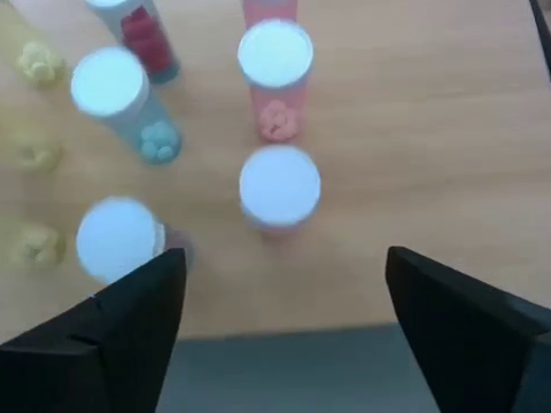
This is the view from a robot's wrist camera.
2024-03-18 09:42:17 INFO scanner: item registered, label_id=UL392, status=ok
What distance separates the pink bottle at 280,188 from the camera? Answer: 134 millimetres
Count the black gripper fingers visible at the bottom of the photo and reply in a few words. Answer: Two gripper fingers.
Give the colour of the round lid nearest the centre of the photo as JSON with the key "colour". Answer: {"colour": "white"}
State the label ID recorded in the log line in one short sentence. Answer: The label ID is UL392.
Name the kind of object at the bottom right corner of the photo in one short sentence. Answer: It is a black gripper finger.
